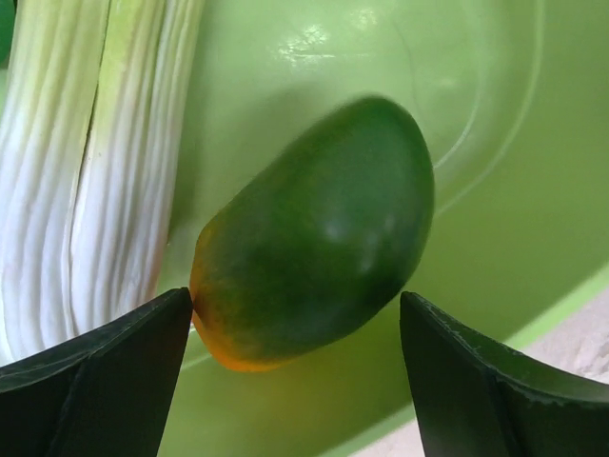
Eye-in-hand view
how far behind the surface at (75, 391), depth-wise, is the surface at (31, 324), in cm? Leave out the unit.

5.8

Could you figure out which of the surface at (103, 83) and the surface at (544, 394) is farther away?

surface at (103, 83)

Tell me the distance from the viewpoint to the surface at (540, 65). [cm] Leave out the unit.

14.9

Does the surface at (578, 19) appear closer to the camera than the surface at (270, 375) in this picture? Answer yes or no.

yes

